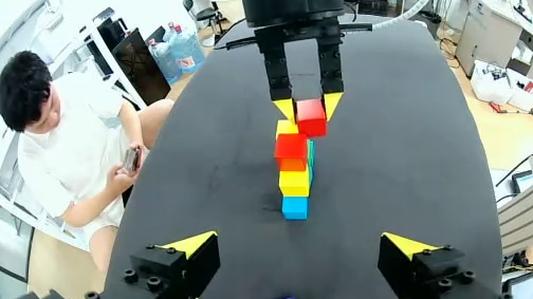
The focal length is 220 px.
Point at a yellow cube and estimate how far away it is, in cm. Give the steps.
Position in the image: (293, 182)
Opposite edges: (279, 181), (309, 181)
Size in the image = 309 − 279 = 30 px
Physical size ≈ 3.2 cm
Depth = focal length × physical size / size in the image = 220 × 3.2 / 30 = 23.5 cm
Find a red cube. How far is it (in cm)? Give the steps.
Position in the image: (312, 123)
Opposite edges: (311, 99), (311, 136)
Size in the image = 136 − 99 = 37 px
Physical size ≈ 4.1 cm
Depth = focal length × physical size / size in the image = 220 × 4.1 / 37 = 24.4 cm
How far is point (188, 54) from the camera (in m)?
1.730
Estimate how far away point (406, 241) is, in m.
0.086
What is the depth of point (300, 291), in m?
0.249
